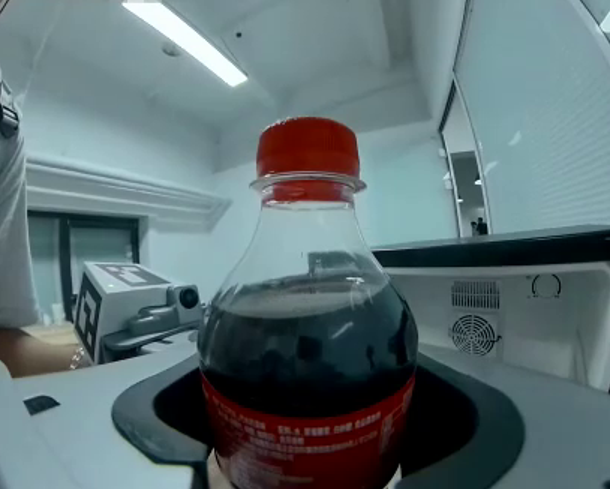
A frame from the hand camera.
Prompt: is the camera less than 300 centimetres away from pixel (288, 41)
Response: Yes.

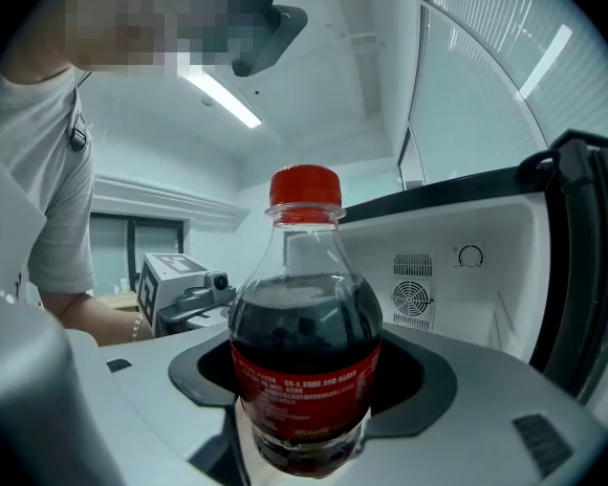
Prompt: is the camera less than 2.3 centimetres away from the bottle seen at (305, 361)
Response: No.

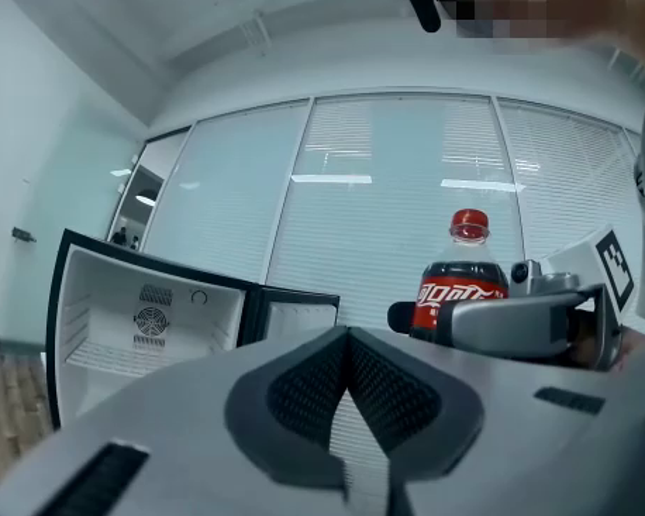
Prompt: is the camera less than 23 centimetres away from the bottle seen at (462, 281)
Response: Yes.

